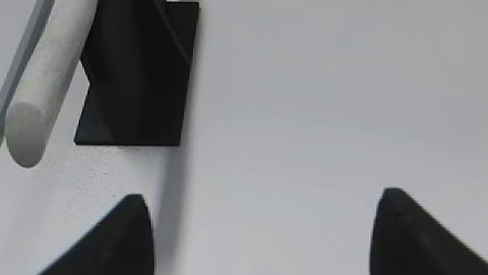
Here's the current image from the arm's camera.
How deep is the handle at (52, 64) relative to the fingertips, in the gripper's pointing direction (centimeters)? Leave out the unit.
15.0
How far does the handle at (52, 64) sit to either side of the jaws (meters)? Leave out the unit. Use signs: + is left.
0.098
